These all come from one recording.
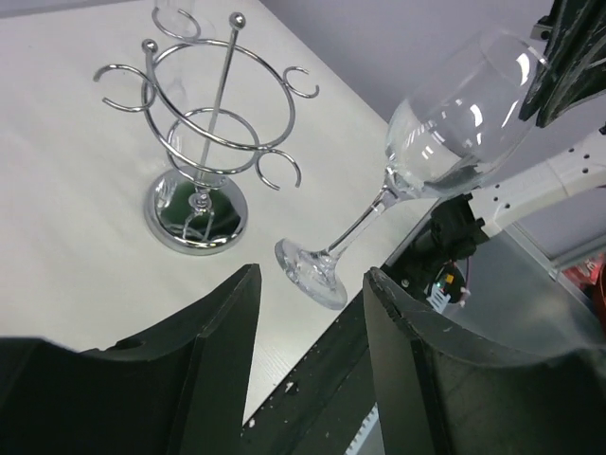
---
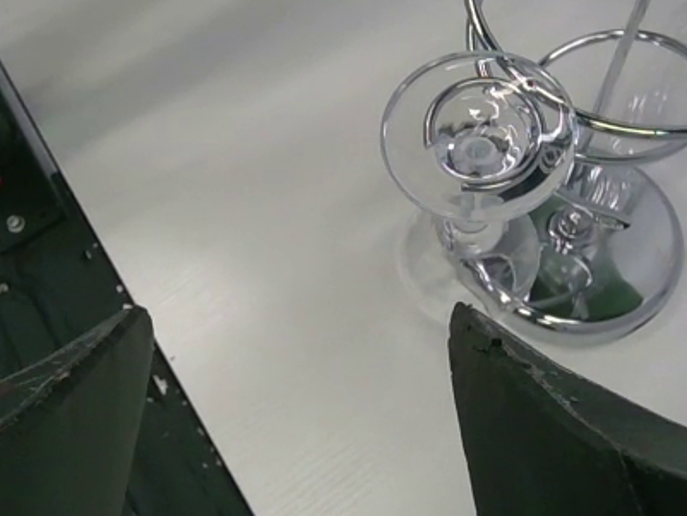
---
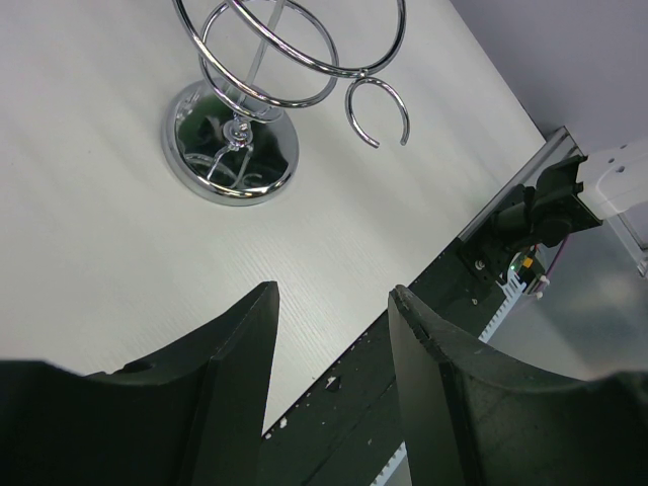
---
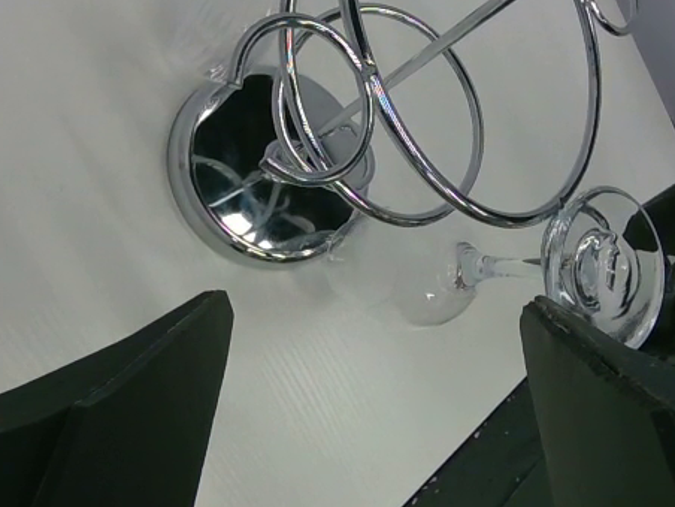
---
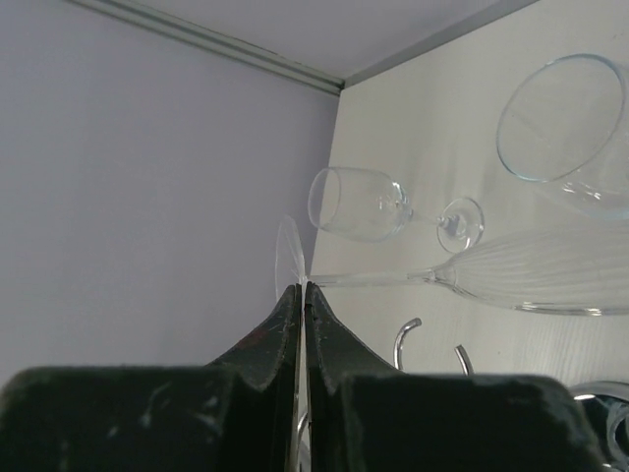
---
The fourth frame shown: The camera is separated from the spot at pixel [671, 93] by 73 centimeters.
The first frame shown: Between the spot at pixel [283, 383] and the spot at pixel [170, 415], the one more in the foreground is the spot at pixel [170, 415].
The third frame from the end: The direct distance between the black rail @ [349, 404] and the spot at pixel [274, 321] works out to 31 centimeters.
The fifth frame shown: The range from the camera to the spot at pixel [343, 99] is 79 centimeters.
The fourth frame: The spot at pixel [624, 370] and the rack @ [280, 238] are 33 centimeters apart.
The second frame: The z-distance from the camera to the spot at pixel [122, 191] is 53 centimeters.
